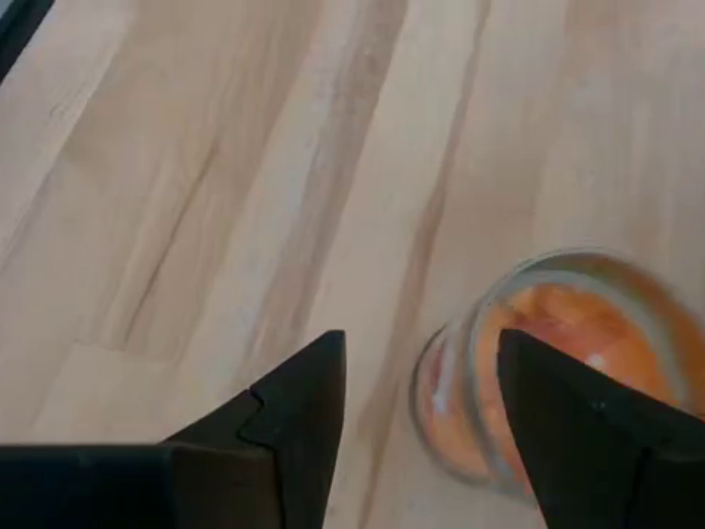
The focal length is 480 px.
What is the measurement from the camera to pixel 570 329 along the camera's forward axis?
0.480 ft

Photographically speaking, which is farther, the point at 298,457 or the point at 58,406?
the point at 58,406

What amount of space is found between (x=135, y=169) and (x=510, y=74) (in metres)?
0.210

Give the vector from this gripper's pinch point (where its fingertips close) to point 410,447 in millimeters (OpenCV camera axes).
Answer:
(9, 59, 92)

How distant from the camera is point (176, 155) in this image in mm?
241

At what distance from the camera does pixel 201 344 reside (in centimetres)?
21.1

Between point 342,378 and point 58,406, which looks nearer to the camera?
point 342,378

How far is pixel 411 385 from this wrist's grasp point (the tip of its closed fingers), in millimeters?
107

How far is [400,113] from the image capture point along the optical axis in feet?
0.841

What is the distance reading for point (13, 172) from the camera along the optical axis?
0.234m

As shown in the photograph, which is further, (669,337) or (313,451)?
(669,337)

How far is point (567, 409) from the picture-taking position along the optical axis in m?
0.072

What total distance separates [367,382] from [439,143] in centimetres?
13.0

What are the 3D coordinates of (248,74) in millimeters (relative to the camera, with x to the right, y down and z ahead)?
(-56, -103, 260)

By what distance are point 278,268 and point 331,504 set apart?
105 mm

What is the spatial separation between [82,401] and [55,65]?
0.176 meters

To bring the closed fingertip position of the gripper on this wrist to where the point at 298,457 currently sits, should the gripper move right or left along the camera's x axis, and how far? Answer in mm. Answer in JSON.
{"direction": "left", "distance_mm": 23}

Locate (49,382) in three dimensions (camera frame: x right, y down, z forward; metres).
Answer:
(-0.128, 0.050, 0.204)

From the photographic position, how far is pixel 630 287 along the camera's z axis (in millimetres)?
147

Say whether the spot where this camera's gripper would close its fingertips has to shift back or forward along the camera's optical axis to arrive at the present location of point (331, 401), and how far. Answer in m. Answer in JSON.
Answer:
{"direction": "back", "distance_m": 0.024}

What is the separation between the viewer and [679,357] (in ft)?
0.466

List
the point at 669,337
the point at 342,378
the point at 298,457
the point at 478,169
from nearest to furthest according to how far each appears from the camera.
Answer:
the point at 298,457 < the point at 342,378 < the point at 669,337 < the point at 478,169

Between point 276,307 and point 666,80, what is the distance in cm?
26.4

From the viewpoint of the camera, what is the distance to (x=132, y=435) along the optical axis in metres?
0.198

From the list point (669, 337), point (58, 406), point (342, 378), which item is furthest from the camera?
point (58, 406)

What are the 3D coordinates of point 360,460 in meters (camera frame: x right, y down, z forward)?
(0.004, 0.082, 0.198)

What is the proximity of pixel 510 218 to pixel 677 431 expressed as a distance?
0.622 ft
